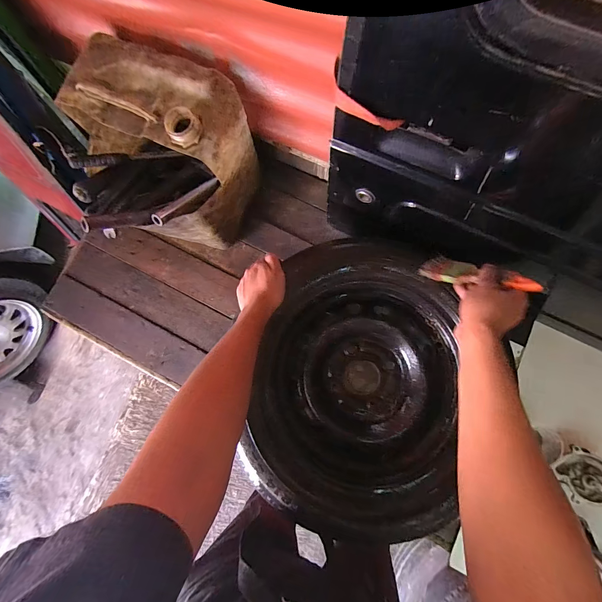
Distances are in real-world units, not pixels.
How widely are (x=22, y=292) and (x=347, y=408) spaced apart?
1442 millimetres

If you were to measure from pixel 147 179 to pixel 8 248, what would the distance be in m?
0.919

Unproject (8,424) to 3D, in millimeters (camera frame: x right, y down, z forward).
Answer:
(-1363, 574, 1418)

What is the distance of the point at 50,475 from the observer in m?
1.370

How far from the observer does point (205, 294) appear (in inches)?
29.57

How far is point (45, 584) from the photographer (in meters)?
0.170

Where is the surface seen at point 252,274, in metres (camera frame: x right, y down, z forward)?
(-0.085, -0.047, 0.534)

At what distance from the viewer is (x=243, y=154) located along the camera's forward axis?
622 millimetres

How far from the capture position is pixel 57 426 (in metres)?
1.414

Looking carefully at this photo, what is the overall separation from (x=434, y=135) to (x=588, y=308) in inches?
22.09

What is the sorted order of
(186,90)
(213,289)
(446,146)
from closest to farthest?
1. (446,146)
2. (186,90)
3. (213,289)

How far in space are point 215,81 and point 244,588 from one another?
2.432 feet

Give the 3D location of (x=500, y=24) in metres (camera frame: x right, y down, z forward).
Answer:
(0.158, -0.219, 0.241)

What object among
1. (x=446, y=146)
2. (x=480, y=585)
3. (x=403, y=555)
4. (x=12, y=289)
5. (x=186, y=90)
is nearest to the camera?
(x=480, y=585)

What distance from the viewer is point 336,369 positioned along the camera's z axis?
612mm

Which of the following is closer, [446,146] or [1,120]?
[446,146]

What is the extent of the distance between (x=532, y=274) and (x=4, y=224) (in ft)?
5.715

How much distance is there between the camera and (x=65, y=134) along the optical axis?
2.346 feet

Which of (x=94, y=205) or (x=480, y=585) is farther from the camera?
(x=94, y=205)

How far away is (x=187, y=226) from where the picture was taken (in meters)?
0.613

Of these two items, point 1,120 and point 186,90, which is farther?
point 1,120

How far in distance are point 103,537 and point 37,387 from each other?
1.693m

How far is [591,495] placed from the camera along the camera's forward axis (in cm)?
59.0
